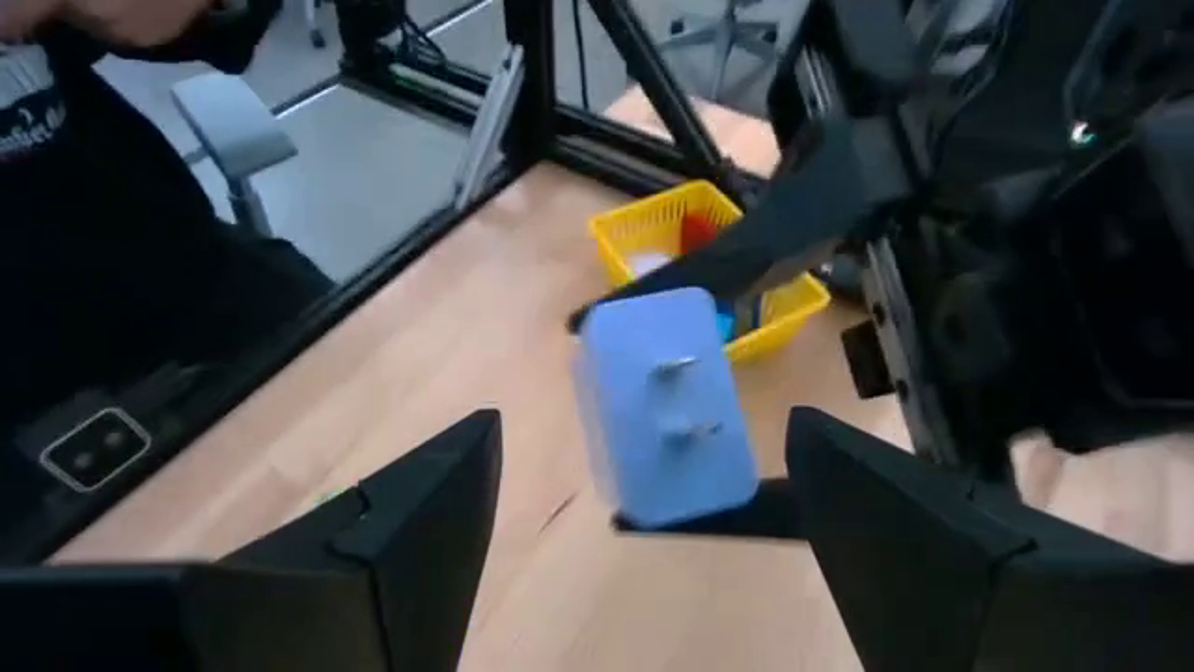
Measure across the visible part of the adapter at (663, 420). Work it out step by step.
True span: about 4.4 cm
Edge pixels: (637, 297), (685, 520)
Span in pixels = sqrt((685 - 637)^2 + (520 - 297)^2) = 228 px
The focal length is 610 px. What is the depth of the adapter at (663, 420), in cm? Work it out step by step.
Distance from the camera = focal length * true span / span in pixels = 610 * 4.4 / 228 = 11.8 cm
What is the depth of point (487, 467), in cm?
9.4
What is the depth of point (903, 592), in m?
0.074
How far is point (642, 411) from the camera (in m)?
0.118
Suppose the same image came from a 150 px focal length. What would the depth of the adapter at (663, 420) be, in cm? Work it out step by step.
Distance from the camera = focal length * true span / span in pixels = 150 * 4.4 / 228 = 2.9 cm
